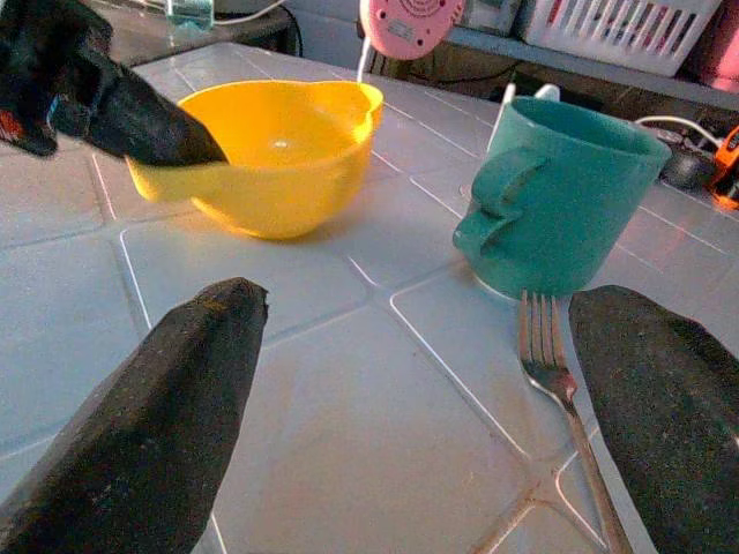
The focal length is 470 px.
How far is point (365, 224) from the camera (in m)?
0.293
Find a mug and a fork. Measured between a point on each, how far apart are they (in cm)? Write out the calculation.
Mug: at (559, 191), depth ≈ 20.7 cm
Fork: at (554, 358), depth ≈ 21.5 cm
Gap across the image ≈ 7.6 cm
Depth gap = 21.5 − 20.7 = 0.8 cm
Straight-line distance = √(gap across the image² + depth gap²) = √(7.6² + 0.8²) = 7.6 cm
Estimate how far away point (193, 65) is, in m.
0.544
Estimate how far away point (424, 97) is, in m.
0.612
